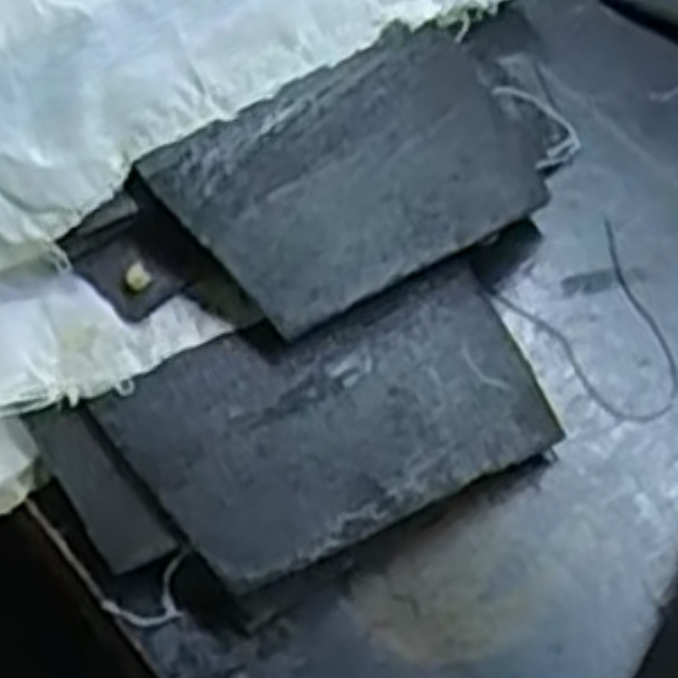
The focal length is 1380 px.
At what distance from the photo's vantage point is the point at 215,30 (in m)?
0.387

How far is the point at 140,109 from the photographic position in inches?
14.74

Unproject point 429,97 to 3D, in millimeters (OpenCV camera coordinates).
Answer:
(26, -68, 397)

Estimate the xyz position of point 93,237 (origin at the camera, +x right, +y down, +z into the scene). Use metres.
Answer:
(-0.065, -0.027, 0.375)

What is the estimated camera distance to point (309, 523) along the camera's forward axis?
35.4 centimetres

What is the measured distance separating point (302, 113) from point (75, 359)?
3.51 inches

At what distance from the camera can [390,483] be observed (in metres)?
0.358

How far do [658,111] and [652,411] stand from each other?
10.5cm

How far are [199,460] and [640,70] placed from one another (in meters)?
0.196

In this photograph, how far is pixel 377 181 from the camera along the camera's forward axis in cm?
37.8

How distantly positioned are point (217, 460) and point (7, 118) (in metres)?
0.110

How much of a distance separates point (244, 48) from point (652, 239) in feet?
0.437

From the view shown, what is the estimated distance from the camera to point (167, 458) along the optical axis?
0.361 meters

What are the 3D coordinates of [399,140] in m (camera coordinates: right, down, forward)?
(0.017, -0.055, 0.386)

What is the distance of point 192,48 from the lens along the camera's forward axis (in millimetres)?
383

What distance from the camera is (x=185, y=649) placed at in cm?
36.0

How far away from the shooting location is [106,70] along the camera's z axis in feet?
1.252

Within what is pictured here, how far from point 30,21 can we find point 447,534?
0.593 feet
